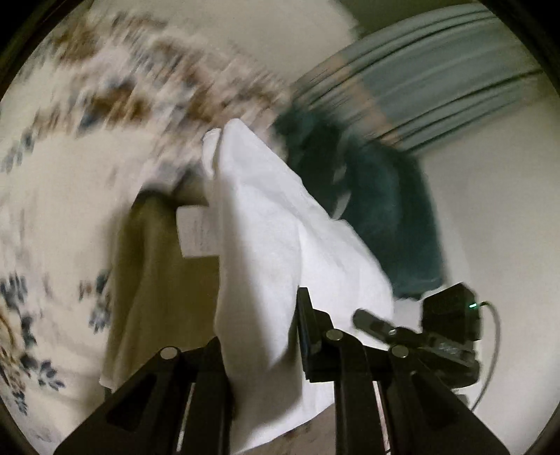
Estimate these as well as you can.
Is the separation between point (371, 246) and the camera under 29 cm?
No
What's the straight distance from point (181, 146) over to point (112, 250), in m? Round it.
roughly 0.24 m
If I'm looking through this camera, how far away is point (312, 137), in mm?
The depth is 583 mm.
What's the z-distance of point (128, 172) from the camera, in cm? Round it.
Somewhere near 28 cm.
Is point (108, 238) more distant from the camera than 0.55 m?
No
